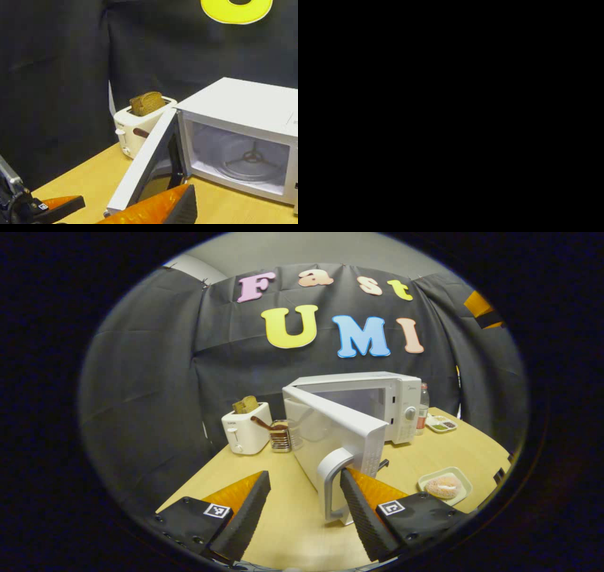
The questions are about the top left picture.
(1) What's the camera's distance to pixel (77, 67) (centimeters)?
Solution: roughly 115.6 centimeters
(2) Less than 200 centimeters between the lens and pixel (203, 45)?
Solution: yep
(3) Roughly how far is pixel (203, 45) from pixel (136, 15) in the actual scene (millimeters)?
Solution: roughly 352 millimeters
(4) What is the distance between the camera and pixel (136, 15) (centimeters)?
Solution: roughly 103.4 centimeters
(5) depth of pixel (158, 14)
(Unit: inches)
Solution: roughly 39.2 inches
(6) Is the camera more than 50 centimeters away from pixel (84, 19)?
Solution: yep
